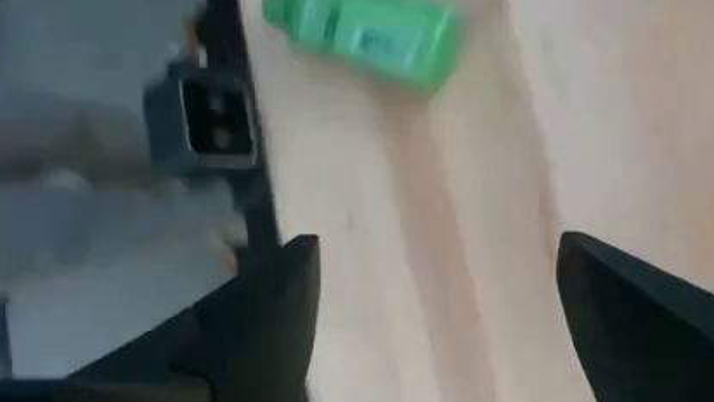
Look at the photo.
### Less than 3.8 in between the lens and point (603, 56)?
Nope.

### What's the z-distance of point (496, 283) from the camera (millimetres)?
238

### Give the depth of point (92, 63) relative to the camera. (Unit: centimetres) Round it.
154

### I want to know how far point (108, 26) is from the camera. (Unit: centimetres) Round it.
152

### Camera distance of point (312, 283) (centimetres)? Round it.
10

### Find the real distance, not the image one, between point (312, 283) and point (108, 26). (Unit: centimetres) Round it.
163

